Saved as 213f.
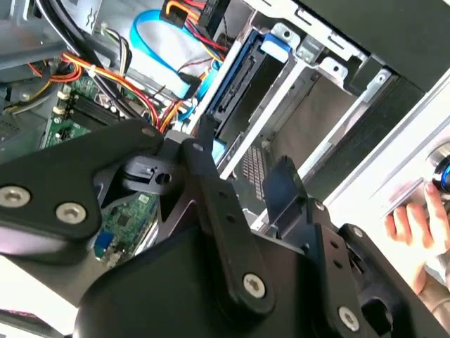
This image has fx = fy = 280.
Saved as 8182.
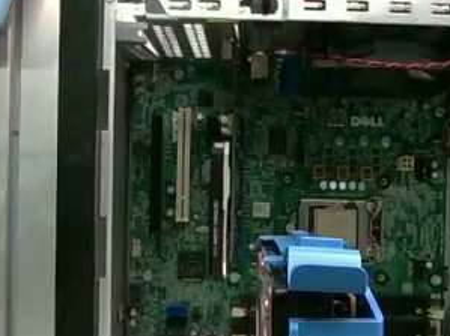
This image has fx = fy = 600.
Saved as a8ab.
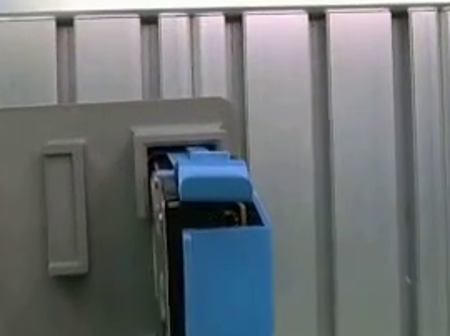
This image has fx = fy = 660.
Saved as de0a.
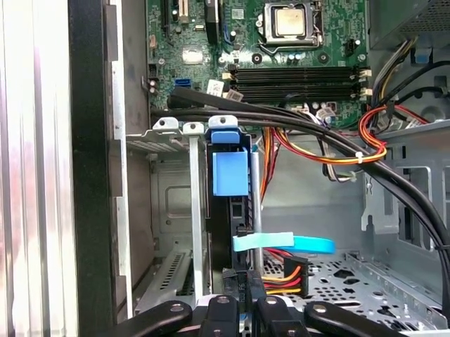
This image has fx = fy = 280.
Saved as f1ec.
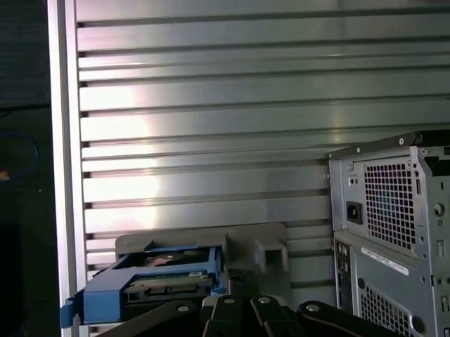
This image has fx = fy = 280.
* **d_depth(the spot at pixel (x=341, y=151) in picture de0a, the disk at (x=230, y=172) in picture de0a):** 8.4 cm
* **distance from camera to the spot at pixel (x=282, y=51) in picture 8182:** 42.7 cm
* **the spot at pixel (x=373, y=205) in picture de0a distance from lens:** 27.0 cm
